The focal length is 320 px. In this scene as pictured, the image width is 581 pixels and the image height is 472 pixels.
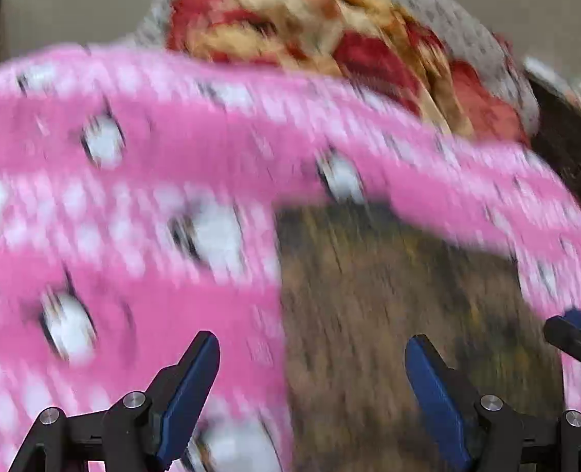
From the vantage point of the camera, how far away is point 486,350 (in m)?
0.17

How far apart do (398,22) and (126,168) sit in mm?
777

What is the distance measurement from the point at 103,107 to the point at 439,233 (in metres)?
0.29

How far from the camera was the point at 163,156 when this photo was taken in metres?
0.20

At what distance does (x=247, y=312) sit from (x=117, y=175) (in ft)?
0.42

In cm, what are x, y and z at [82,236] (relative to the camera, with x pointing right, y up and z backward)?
(-13.3, 0.2, -17.1)

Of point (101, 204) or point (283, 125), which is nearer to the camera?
point (101, 204)

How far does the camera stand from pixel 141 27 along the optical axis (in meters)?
0.68

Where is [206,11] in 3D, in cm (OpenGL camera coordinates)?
(-16.2, 41.9, -46.3)

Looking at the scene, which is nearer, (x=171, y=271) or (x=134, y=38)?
(x=171, y=271)

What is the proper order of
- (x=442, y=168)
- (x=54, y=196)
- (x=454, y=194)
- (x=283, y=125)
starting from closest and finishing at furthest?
(x=54, y=196)
(x=283, y=125)
(x=454, y=194)
(x=442, y=168)

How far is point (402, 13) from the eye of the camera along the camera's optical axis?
0.66 metres

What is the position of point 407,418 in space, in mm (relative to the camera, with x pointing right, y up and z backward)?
(58, -91, -130)

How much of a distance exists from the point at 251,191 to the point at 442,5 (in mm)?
954

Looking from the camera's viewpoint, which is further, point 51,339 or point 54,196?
point 54,196

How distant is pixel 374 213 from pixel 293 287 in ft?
0.29

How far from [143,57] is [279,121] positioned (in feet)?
0.56

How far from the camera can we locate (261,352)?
0.546ft

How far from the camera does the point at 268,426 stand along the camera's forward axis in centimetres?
13.8

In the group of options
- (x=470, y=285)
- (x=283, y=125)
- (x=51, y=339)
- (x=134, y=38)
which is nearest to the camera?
(x=51, y=339)

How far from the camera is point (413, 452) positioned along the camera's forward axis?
0.388 ft

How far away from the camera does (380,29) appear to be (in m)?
0.62

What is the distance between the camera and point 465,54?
2.493ft
